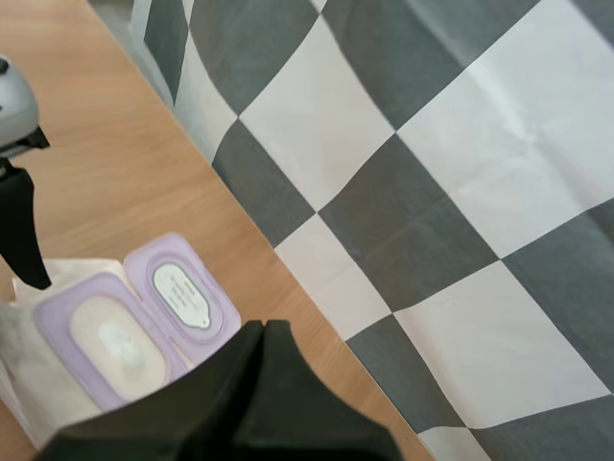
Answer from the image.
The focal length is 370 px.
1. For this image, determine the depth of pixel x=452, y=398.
Pixel x=452, y=398 lies at roughly 43.4 cm from the camera.
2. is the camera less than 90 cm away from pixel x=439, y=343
yep
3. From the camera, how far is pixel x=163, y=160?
The distance between the camera and pixel x=163, y=160 comes out to 47.1 cm.
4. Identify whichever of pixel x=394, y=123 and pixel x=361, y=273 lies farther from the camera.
Looking at pixel x=394, y=123 and pixel x=361, y=273, the one further back is pixel x=361, y=273.
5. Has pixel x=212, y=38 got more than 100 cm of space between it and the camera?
nope
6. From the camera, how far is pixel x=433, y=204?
From the lens, pixel x=433, y=204 is about 36.7 cm away.
